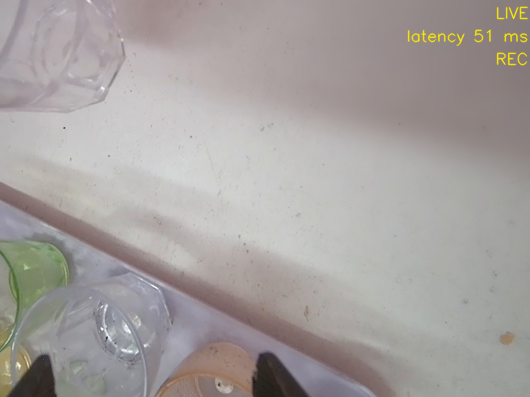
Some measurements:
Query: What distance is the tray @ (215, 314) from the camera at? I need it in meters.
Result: 0.266
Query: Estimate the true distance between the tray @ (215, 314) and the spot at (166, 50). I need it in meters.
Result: 0.197
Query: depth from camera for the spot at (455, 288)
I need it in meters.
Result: 0.278
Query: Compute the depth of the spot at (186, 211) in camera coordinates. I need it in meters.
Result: 0.273
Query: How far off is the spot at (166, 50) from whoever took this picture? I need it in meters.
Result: 0.277
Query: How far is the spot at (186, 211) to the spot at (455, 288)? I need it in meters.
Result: 0.179
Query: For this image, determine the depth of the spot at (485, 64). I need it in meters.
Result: 0.285
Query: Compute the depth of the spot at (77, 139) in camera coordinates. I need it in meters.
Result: 0.272
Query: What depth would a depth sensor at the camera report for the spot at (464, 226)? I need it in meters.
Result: 0.280
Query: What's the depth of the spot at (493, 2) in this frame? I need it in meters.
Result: 0.287
